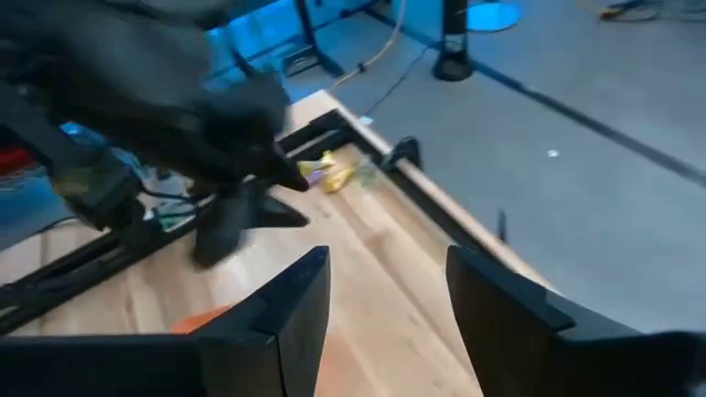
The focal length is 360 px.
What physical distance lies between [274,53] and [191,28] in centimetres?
267.9

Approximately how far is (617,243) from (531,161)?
500mm

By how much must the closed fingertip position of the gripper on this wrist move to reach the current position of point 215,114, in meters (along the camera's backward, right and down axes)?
(-0.132, -0.108, -0.076)

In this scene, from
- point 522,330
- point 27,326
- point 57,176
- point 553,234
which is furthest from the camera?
point 553,234

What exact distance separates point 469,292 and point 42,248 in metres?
0.747

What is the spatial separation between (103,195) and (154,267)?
13.7cm

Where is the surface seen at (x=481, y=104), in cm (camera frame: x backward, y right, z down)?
(-198.0, 67.4, -52.3)

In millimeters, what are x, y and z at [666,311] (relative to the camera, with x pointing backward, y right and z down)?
(-1184, 1023, 377)

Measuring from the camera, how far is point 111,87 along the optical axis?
173 mm

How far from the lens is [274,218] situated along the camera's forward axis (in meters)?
0.299

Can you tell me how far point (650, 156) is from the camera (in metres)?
1.582

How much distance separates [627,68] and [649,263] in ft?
4.114

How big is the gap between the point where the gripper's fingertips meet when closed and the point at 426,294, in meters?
0.345

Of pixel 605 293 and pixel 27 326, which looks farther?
pixel 605 293

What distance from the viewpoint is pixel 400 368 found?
0.385 m

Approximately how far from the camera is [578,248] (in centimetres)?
137.1

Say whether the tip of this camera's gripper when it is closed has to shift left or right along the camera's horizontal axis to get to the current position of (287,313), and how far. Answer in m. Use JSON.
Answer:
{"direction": "left", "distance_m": 0.024}

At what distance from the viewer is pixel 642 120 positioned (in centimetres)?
172.1

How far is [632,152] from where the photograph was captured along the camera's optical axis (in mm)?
1611

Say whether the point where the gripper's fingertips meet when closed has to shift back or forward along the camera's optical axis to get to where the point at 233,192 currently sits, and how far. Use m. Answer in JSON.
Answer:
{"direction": "forward", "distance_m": 0.142}

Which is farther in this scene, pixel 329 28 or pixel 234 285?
pixel 329 28

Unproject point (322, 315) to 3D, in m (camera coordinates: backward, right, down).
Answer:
(-0.090, -0.009, 0.030)

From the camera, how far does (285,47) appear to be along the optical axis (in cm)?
263.8

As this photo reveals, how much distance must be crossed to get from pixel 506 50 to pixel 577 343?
259.1 centimetres

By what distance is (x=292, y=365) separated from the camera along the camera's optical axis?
0.066 metres

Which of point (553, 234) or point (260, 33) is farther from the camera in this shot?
point (260, 33)

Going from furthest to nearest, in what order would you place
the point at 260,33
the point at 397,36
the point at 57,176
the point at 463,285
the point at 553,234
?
the point at 260,33 > the point at 397,36 > the point at 553,234 > the point at 57,176 > the point at 463,285
